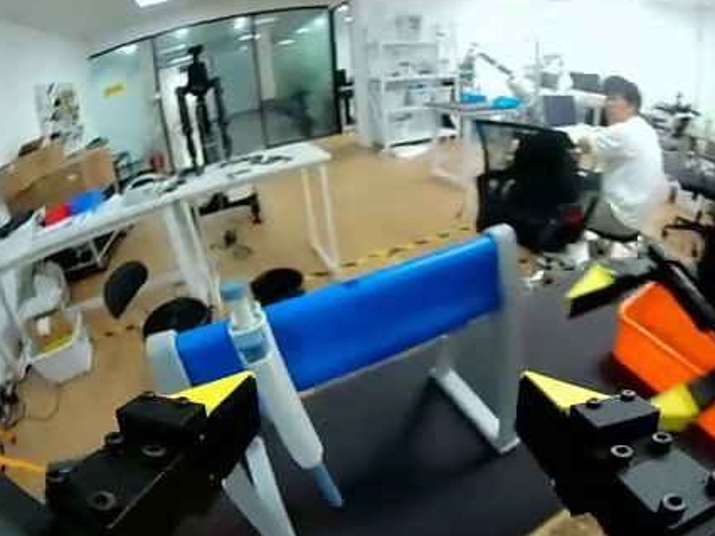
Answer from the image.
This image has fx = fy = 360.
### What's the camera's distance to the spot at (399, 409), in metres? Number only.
0.463

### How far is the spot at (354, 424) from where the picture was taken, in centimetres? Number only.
45.0

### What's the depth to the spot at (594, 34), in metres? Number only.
3.782

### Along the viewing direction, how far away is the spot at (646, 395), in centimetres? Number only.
37.8

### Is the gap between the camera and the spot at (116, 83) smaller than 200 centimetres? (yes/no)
No

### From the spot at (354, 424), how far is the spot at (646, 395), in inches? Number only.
17.2

